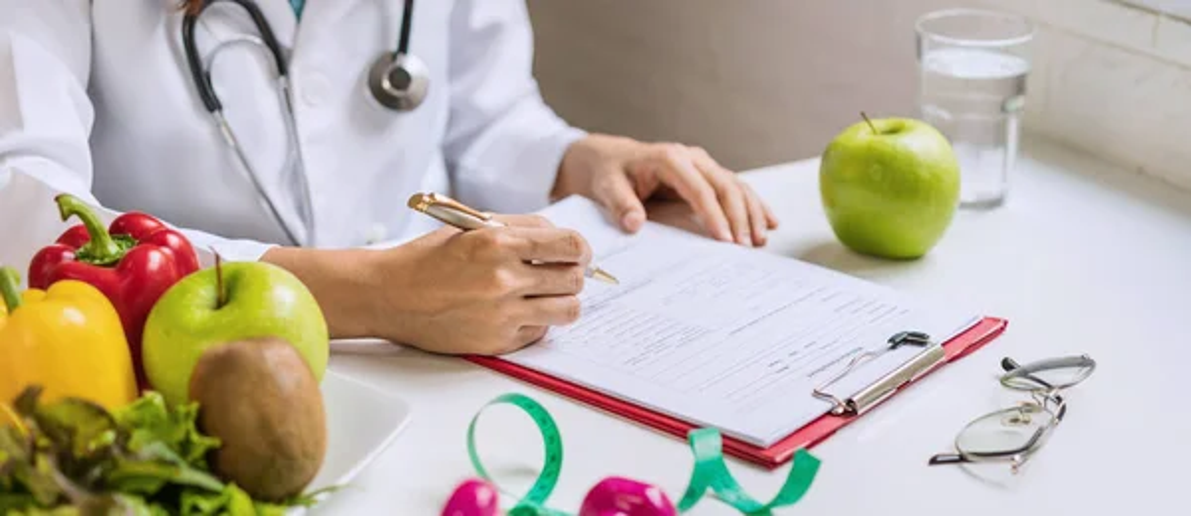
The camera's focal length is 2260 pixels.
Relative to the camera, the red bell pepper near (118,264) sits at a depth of 43.7 in.
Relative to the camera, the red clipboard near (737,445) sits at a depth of 43.1 in.
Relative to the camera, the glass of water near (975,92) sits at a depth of 56.3 in.
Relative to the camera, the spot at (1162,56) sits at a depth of 57.1 in.
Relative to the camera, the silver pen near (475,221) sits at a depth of 47.7 in.
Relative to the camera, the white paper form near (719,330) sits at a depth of 47.5 in.
